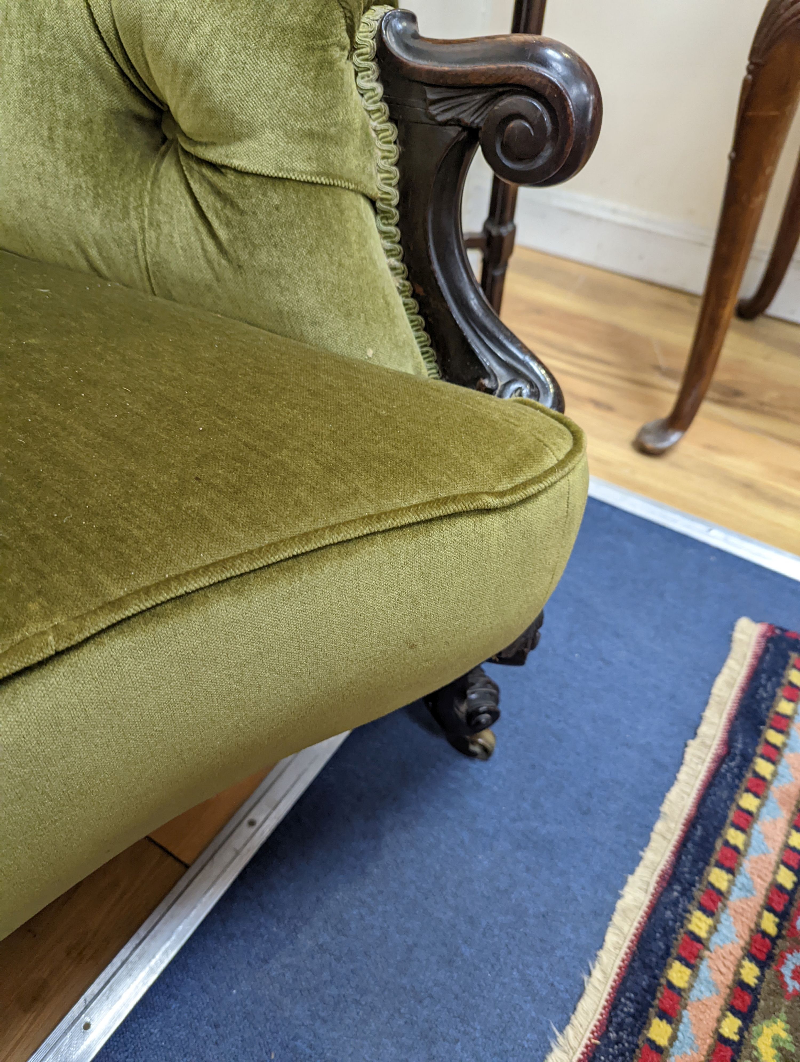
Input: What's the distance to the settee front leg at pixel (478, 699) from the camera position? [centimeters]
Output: 101.1 cm.
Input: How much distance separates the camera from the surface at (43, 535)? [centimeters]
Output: It's 64.9 cm away.
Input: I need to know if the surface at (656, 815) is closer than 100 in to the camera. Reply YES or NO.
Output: YES
